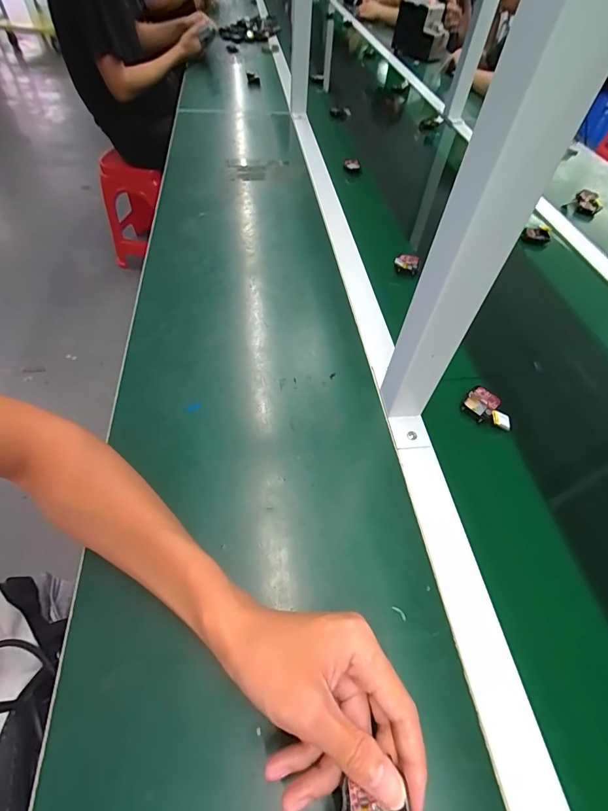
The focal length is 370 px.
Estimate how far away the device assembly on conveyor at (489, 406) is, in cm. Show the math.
Edge pixels: (464, 398), (510, 430)
Real size ≈ 6.6 cm
Apparent size = √((510 - 464)² + (430 - 398)²) = 56 px
Depth = focal length × real size / apparent size = 370 × 6.6 / 56 = 43.6 cm
